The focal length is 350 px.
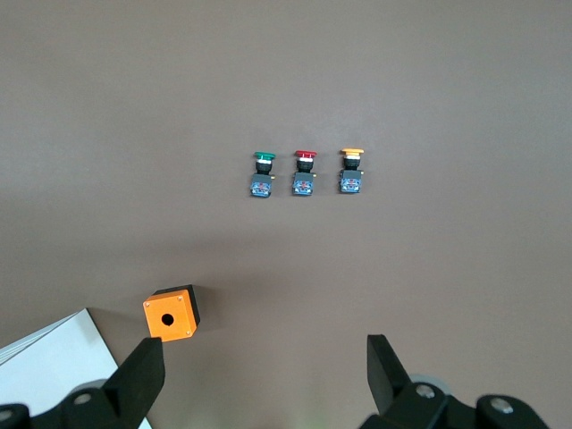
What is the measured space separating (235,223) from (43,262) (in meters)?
0.376

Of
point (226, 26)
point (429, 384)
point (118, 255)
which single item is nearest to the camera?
point (429, 384)

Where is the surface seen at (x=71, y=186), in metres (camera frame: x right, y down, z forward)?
(-0.404, -0.055, 0.639)

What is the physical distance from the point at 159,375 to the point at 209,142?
533 millimetres

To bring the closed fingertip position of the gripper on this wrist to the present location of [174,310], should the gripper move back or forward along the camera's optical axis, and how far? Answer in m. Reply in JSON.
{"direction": "forward", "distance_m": 0.439}

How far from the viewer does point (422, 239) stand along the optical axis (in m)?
0.655

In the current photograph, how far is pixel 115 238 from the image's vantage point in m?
0.650

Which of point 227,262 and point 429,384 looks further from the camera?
point 227,262

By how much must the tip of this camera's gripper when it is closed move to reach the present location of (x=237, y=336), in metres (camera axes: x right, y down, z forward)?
(-0.088, 0.176, 0.511)

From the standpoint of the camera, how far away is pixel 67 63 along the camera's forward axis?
24.14 inches

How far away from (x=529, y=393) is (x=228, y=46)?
89.3 cm

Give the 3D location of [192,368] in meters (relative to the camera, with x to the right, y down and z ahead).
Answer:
(-0.189, 0.303, 0.682)

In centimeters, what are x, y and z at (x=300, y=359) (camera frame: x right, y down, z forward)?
(2.5, 28.4, 68.2)

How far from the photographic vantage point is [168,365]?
0.681 m

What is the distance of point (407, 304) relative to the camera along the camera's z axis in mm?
670

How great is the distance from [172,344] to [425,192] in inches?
22.42

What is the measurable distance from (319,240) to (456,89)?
0.371 metres

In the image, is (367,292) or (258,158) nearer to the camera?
(258,158)

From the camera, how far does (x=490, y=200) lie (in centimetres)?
64.7

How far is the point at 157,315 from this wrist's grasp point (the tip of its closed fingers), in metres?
0.504

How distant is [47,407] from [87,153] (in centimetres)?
41.6

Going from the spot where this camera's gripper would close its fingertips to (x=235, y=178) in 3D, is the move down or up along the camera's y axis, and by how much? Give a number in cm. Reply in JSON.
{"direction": "up", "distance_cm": 12.9}

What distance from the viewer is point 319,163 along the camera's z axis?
638mm

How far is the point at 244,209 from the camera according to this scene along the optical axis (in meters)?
0.646

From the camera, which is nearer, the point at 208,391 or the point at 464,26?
the point at 464,26

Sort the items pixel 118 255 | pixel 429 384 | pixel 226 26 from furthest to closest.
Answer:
pixel 118 255 → pixel 226 26 → pixel 429 384

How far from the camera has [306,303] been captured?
2.191 feet
